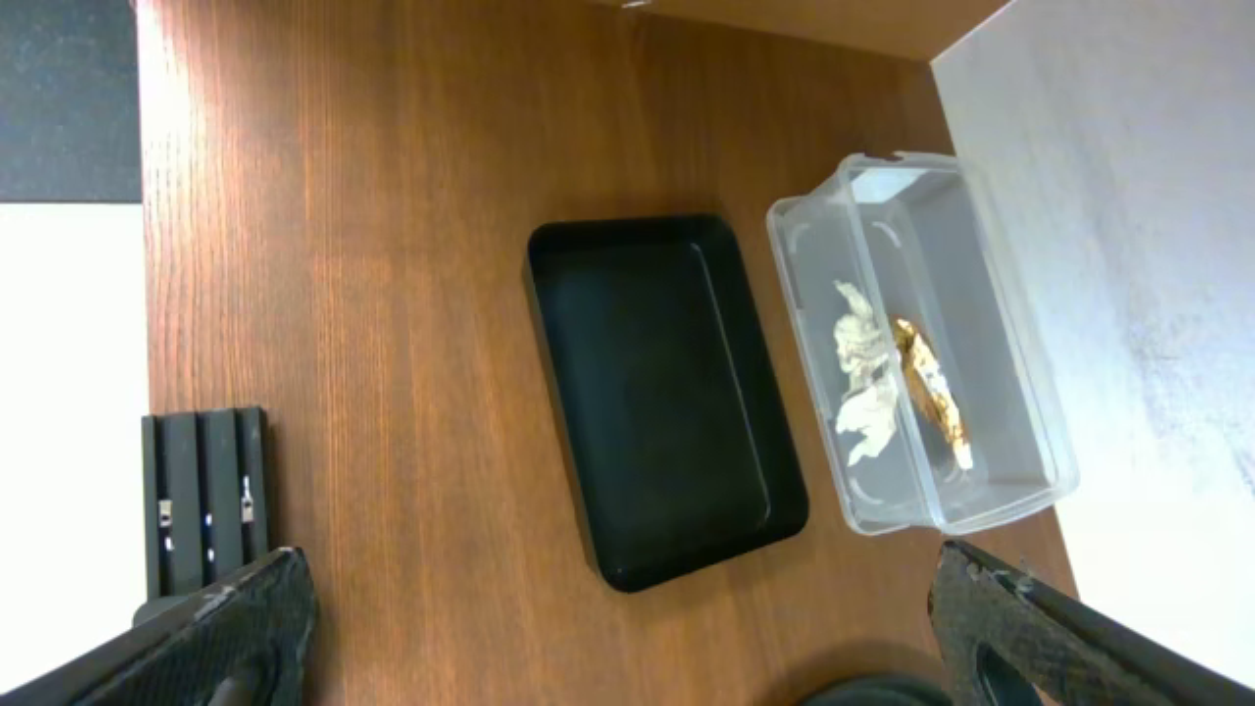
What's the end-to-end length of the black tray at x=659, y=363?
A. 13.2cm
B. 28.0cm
B
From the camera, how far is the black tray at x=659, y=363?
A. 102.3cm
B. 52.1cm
B
